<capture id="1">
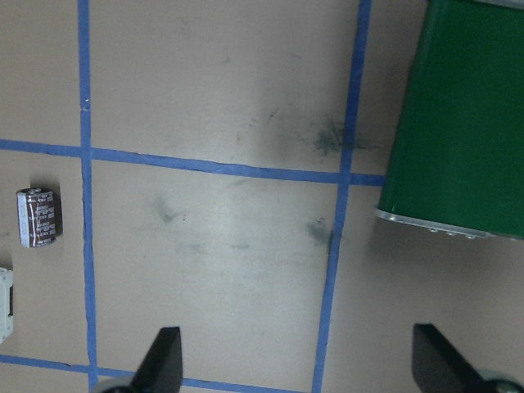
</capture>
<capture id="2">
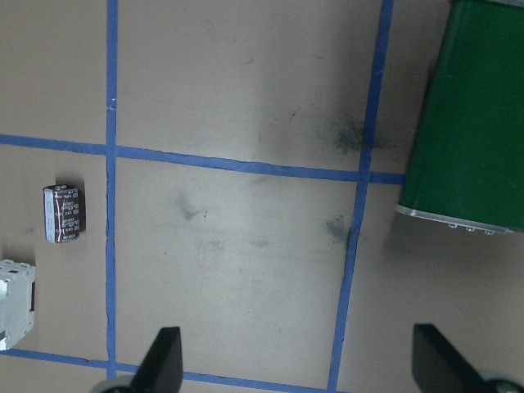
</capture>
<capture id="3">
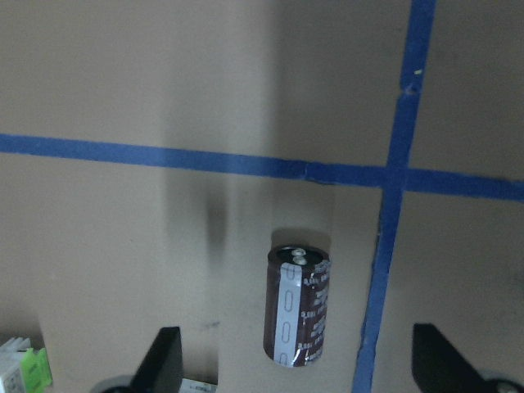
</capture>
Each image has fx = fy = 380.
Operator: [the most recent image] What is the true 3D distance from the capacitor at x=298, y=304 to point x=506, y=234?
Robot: Roughly 4.2 in.
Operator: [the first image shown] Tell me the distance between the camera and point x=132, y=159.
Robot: Roughly 14.0 in.
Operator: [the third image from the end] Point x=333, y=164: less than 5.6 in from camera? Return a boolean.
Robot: False
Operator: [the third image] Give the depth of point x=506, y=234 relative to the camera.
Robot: Roughly 7.1 in.
